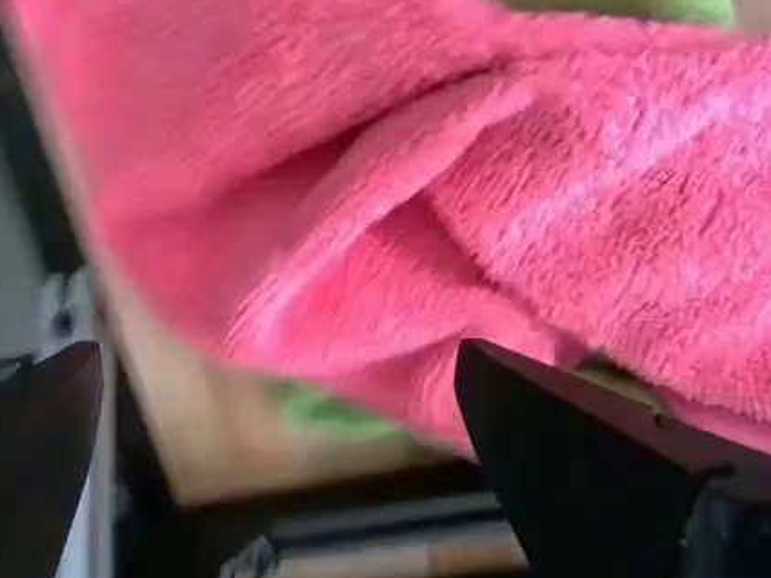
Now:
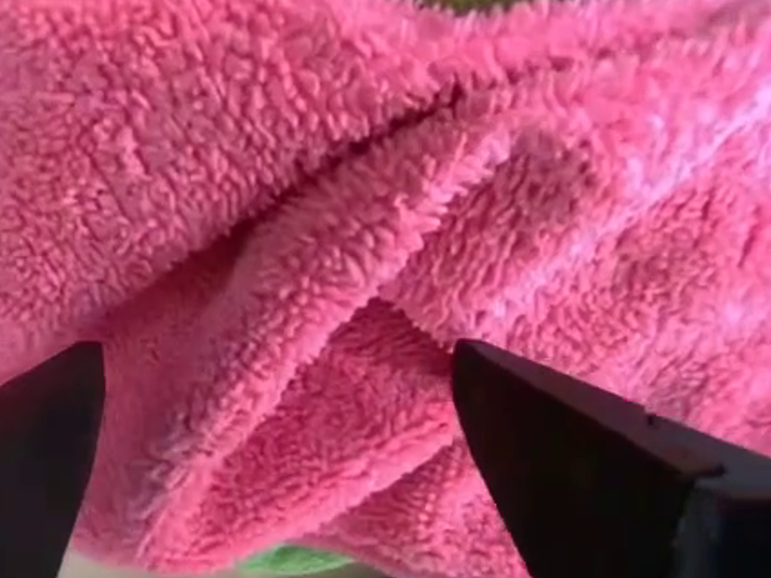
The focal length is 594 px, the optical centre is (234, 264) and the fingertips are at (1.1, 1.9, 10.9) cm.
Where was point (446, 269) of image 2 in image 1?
[480, 187]
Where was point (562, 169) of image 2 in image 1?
[564, 122]
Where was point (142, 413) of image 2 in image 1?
[252, 248]
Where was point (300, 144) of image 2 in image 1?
[401, 76]
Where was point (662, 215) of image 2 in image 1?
[649, 186]
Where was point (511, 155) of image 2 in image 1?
[533, 105]
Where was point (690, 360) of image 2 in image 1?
[657, 307]
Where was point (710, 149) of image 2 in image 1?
[678, 135]
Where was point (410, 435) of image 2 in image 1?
[433, 314]
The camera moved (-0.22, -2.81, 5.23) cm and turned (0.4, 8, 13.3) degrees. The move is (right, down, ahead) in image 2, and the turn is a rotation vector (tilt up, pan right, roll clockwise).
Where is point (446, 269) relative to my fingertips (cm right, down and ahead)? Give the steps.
Match in image 1: (480, 187)
Lens distortion: small
Without the rotation = (480, 187) rotated by (-0.4, -8, -13.3) degrees = (366, 152)
Shift in y = 152 − 269 = -117 px
Pixels from centre = 152 − 264 = -112 px
Depth = (focal length × move down − pixels from centre × move ahead) / shift = (594 × (-2.81) − (-112) × 5.23) / (-117) = (-1669.14 − (-585.76)) / (-117) = -1083.38 / (-117) = 9.3 cm
Right of the camera = (x − centre x) × depth / focal length = (446 − 234) × 9.3 / 594 = 3.3 cm
Down from the camera = (y − centre y) × depth / focal length = (269 − 264) × 9.3 / 594 = 0.1 cm
From the fingertips = (right, down, depth) − fingertips = (3.3, 0.1, 9.3) − (1.1, 1.9, 10.9) = (2.2, -1.8, -1.6) cm
Would closing now pinch that exact spot? no
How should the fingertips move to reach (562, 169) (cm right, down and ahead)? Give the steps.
Match in image 1: (564, 122)
Lens distortion: small
Without the rotation = (564, 122) rotated by (-0.4, -8, -13.3) degrees = (425, 76)
Shift in x = 425 − 562 = -137 px
Pixels from centre = 425 − 234 = 191 px
Depth = (focal length × move right − pixels from centre × move ahead) / shift = (594 × (-0.22) − 191 × 5.23) / (-137) = (-130.68 − 998.93) / (-137) = -1129.61 / (-137) = 8.2 cm
Right of the camera = (x − centre x) × depth / focal length = (562 − 234) × 8.2 / 594 = 4.5 cm
Down from the camera = (y − centre y) × depth / focal length = (169 − 264) × 8.2 / 594 = -1.3 cm
From the fingertips = (right, down, depth) − fingertips = (4.5, -1.3, 8.2) − (1.1, 1.9, 10.9) = (3.4, -3.2, -2.7) cm
Would closing now pinch that exact spot? no
